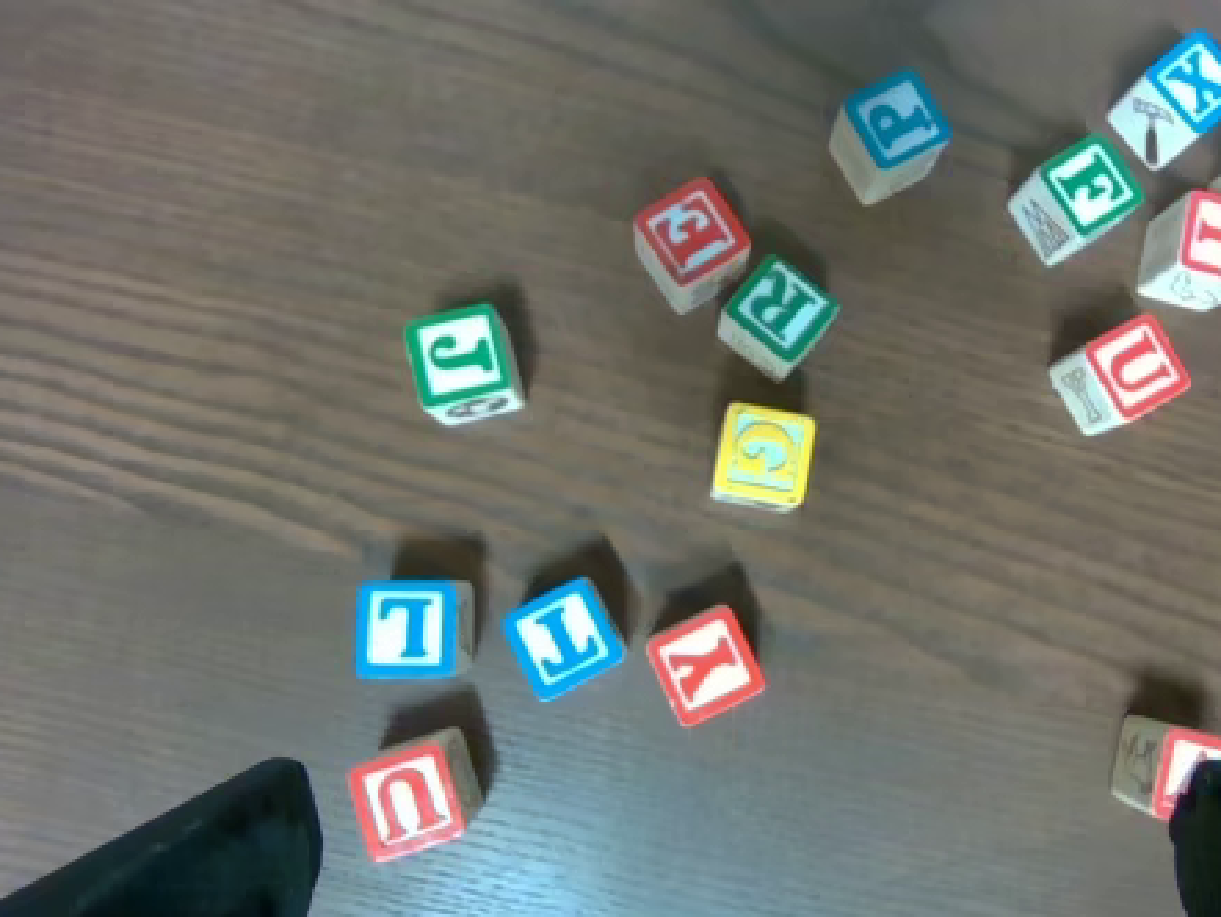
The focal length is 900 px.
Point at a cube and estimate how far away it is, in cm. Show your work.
Position in the image: (1189, 92)
Endpoints: (1150, 69), (1207, 132)
Size in the image = sqrt((1207 - 1150)^2 + (132 - 69)^2) = 85 px
Actual size ≈ 3.1 cm
Distance = focal length * actual size / size in the image = 900 * 3.1 / 85 = 32.8 cm
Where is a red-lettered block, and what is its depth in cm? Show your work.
Position in the image: (705, 661)
Endpoints: (685, 623), (725, 708)
Size in the image = sqrt((725 - 685)^2 + (708 - 623)^2) = 94 px
Actual size ≈ 3.0 cm
Distance = focal length * actual size / size in the image = 900 * 3.0 / 94 = 28.7 cm
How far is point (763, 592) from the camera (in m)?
0.320
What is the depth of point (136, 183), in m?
0.317
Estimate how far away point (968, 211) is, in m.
0.340
